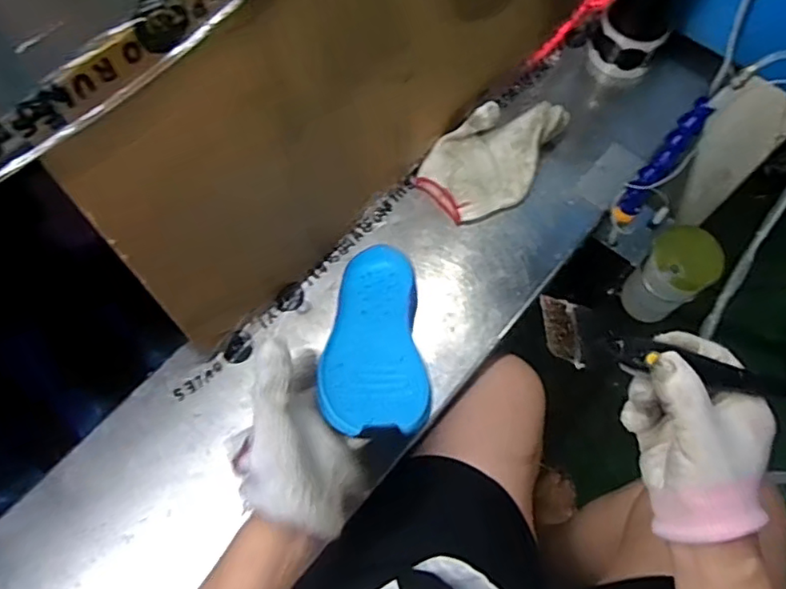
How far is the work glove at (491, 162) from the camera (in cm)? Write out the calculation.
Edges: (559, 104), (452, 220)
Actual size ≈ 17.6 cm
Apparent size = √((559 - 452)² + (220 - 104)²) = 158 px
Focal length ≈ 600 px
Depth = focal length × actual size / apparent size = 600 × 17.6 / 158 = 66.8 cm
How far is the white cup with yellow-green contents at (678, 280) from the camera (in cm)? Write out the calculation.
Edges: (622, 306), (714, 237)
Actual size ≈ 14.3 cm
Apparent size = √((714 - 622)² + (306 - 237)²) = 115 px
Depth = focal length × actual size / apparent size = 600 × 14.3 / 115 = 74.6 cm
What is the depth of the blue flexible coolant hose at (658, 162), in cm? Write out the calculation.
Edges: (710, 100), (614, 221)
Actual size ≈ 15.9 cm
Apparent size = √((710 - 614)² + (221 - 100)²) = 154 px
Depth = focal length × actual size / apparent size = 600 × 15.9 / 154 = 61.9 cm
